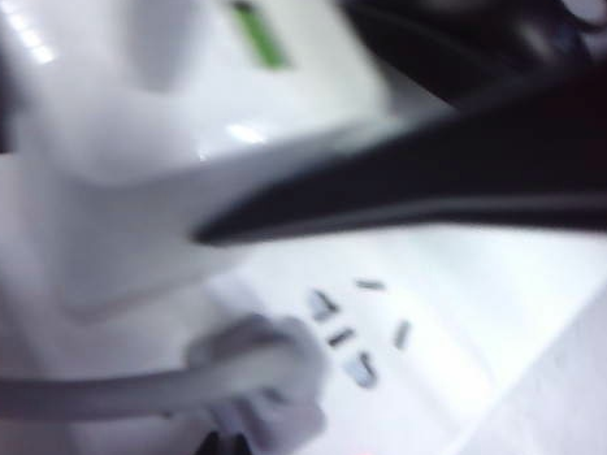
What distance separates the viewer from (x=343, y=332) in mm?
143

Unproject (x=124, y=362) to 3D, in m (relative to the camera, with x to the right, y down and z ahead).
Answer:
(-0.038, 0.028, 0.125)

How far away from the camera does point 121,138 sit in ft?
0.212

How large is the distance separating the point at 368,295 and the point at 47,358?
0.075 metres

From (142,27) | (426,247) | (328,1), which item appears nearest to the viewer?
(142,27)

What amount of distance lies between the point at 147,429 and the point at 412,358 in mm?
65

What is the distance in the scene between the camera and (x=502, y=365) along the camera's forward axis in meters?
0.182

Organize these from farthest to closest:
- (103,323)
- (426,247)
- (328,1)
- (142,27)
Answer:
(426,247) → (103,323) → (328,1) → (142,27)

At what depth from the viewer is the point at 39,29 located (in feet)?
0.206

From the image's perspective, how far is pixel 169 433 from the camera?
122mm

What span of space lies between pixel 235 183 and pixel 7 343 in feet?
0.248

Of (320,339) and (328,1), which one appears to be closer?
(328,1)

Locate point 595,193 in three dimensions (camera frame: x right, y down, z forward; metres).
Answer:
(0.031, -0.004, 0.063)

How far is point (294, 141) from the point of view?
0.238ft

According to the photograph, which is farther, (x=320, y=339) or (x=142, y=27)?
(x=320, y=339)

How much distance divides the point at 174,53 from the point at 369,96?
28mm

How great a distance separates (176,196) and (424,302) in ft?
0.321

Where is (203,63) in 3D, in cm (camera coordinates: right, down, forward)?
(-1.2, -1.9, 6.9)

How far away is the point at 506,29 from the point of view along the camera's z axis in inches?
7.82

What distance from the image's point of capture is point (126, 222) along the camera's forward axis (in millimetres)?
78

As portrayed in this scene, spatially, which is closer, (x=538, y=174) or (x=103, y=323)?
(x=538, y=174)

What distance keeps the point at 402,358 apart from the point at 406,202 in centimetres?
8.0

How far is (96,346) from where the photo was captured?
12.4 centimetres
